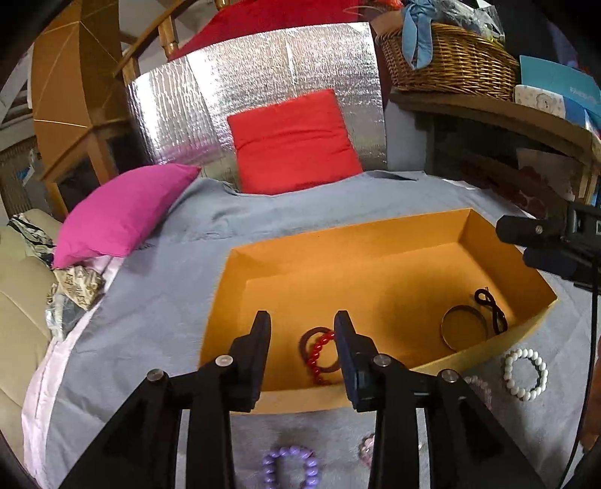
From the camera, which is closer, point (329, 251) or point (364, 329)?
point (364, 329)

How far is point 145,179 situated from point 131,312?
1.044 ft

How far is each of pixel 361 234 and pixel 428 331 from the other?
0.149m

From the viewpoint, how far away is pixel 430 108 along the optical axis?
1.806 ft

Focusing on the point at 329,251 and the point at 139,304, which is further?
the point at 139,304

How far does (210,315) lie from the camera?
0.212 metres

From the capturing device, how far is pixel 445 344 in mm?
189

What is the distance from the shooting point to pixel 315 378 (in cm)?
19.5

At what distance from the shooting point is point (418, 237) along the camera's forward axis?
0.300 metres

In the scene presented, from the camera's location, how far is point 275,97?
70.8 cm

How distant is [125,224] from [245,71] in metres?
0.699

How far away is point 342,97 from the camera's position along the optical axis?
2.368 ft

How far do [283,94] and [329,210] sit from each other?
580 millimetres

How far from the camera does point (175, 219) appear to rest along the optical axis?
48.2cm

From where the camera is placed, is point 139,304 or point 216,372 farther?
point 139,304

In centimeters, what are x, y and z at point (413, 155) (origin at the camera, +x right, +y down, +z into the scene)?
(52.7, -47.4, 89.8)

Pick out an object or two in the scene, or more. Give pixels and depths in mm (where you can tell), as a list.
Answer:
- metal bangle [464, 327]
- silver foil panel [262, 75]: 646 mm
- red cushion [293, 143]: 688 mm
- pink cushion [124, 210]: 355 mm
- white bead bracelet [525, 372]
- orange box [338, 245]: 303 mm

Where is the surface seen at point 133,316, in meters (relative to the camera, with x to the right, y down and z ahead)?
(-0.295, 0.104, 0.319)
